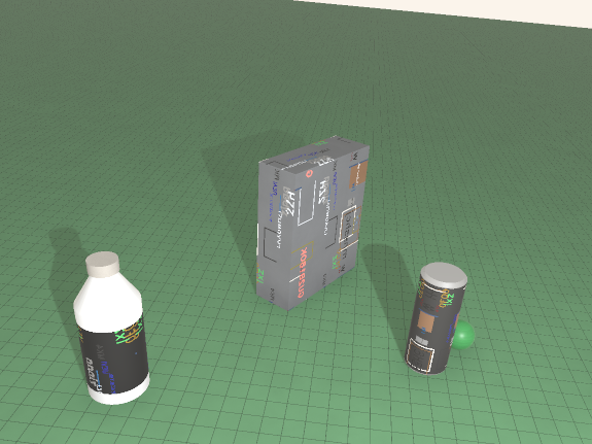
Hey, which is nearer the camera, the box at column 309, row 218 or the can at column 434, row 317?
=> The can
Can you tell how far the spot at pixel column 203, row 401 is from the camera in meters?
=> 0.599 m
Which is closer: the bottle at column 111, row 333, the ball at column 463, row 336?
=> The bottle
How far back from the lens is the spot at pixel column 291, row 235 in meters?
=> 0.704 m
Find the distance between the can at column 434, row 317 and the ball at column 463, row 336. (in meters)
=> 0.092 m
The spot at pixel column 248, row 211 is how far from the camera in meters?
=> 1.036 m
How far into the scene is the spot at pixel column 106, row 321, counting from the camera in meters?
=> 0.542 m
